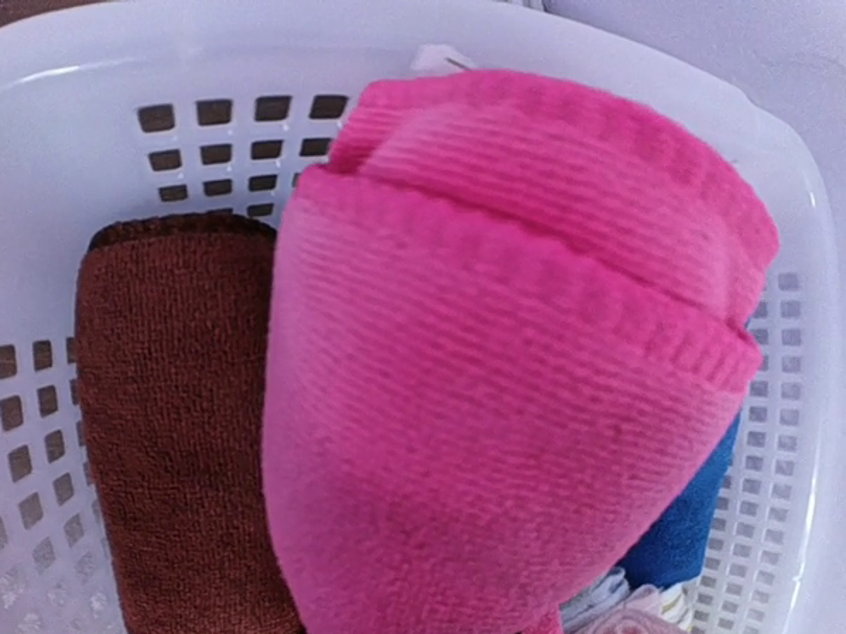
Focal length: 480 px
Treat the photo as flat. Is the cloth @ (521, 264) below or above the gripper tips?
Above.

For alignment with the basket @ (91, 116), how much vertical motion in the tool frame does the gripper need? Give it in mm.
Up: 95 millimeters.

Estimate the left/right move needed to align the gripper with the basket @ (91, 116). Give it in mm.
Left: 52 millimeters.

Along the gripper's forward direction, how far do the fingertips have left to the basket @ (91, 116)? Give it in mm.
8 millimeters.

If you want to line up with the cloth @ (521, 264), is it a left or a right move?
Right.

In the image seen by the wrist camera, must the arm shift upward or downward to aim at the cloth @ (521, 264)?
Up.

